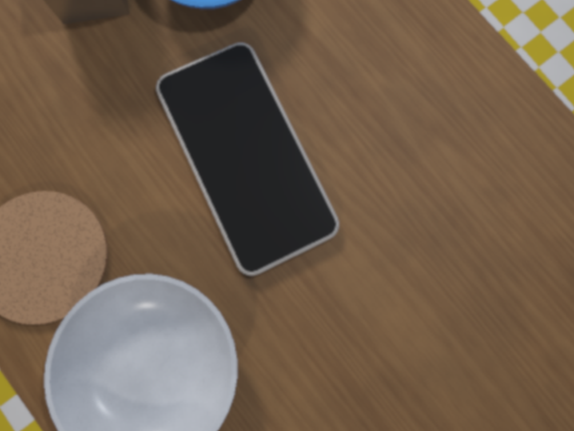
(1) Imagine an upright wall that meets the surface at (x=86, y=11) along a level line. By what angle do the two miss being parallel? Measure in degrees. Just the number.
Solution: 0
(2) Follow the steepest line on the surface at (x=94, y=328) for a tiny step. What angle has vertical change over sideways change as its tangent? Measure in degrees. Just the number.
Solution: 37
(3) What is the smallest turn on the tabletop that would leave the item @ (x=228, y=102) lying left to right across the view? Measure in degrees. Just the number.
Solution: 64
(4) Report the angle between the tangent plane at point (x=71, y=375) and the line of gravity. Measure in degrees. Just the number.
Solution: 47
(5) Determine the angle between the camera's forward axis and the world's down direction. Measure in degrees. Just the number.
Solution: 7
